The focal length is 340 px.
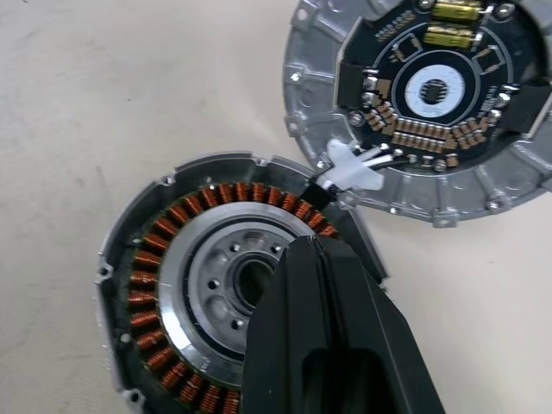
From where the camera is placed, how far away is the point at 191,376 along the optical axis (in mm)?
97

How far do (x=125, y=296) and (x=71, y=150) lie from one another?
0.073m

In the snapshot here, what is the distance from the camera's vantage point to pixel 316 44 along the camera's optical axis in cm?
10.4

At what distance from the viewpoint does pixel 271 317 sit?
0.218ft

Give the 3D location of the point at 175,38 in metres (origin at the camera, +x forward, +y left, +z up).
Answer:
(0.180, 0.051, 0.091)

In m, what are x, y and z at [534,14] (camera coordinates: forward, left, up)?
(0.085, -0.066, 0.049)

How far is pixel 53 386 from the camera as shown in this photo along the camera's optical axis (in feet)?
0.344

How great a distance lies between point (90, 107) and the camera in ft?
0.487

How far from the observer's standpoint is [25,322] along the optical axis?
0.360 ft

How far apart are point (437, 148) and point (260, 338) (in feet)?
0.290

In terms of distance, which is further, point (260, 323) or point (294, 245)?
point (294, 245)

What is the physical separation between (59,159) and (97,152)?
1.4cm

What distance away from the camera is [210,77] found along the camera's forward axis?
176 mm

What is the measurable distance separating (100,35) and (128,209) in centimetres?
11.4

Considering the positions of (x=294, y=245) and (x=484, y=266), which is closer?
(x=294, y=245)

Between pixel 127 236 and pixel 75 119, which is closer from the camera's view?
pixel 127 236

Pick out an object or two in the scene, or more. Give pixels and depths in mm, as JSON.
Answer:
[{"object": "motor housing", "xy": [164, 285], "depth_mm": 104}]

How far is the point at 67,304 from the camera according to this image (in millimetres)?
115
